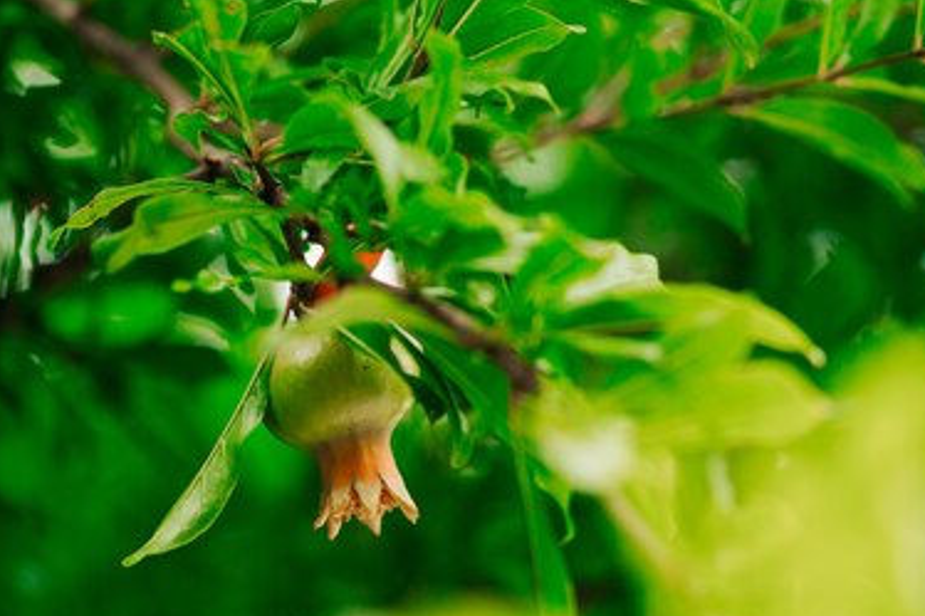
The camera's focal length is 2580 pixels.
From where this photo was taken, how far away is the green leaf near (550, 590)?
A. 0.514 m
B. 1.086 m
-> A. 0.514 m
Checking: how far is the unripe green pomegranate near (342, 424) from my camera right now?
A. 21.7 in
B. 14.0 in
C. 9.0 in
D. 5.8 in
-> A. 21.7 in
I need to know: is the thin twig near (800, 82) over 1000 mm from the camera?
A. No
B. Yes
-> A. No
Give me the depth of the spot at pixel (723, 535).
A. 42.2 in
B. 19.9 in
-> B. 19.9 in
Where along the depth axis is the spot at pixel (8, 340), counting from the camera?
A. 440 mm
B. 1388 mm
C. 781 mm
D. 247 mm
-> C. 781 mm
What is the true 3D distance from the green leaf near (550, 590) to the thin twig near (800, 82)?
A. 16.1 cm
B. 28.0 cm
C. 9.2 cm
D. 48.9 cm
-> A. 16.1 cm
